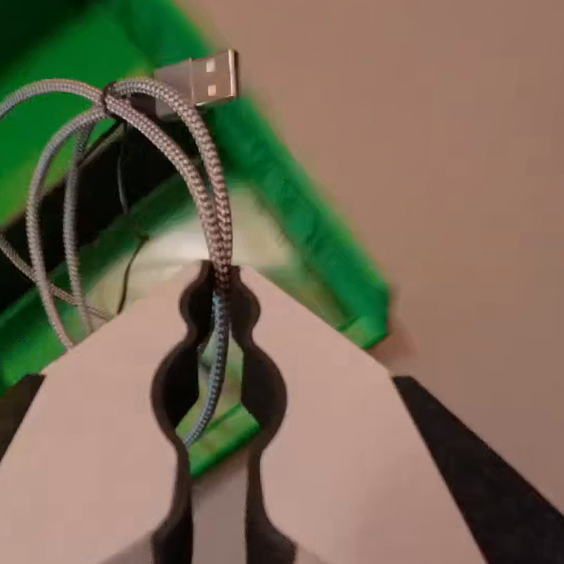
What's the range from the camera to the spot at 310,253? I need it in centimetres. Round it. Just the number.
29
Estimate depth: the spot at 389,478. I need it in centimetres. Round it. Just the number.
8
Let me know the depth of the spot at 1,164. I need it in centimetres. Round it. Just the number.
36
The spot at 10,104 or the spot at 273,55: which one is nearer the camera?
spot at 10,104
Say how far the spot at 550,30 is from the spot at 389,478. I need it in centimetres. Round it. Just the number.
34
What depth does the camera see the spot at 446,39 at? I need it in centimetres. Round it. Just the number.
35
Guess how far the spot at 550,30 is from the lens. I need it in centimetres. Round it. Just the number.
35
